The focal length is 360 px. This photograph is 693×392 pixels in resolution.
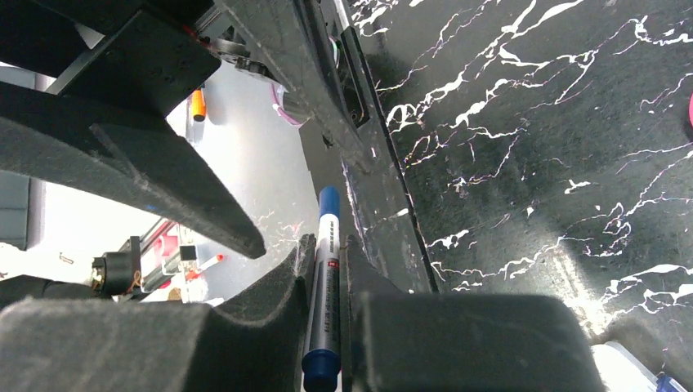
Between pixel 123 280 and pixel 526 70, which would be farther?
pixel 123 280

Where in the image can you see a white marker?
[324, 302]

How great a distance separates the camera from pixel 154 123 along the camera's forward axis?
148 mm

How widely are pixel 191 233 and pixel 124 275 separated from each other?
0.286m

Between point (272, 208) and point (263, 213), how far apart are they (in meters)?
0.025

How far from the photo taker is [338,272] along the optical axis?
9.8 centimetres

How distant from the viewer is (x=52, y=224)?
1.788m

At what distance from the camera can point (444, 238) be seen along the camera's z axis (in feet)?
1.035

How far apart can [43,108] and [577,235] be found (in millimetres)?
289

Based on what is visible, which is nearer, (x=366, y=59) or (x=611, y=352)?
(x=611, y=352)

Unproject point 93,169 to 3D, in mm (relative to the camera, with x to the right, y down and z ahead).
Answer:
(-77, -9, 106)

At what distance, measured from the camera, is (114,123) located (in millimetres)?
121

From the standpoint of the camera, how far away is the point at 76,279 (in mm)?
838

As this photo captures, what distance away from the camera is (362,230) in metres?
0.388

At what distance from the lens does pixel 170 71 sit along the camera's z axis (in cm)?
13.7

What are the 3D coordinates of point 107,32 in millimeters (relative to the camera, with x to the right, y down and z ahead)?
(-74, -52, 108)

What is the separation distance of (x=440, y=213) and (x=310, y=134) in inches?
8.47
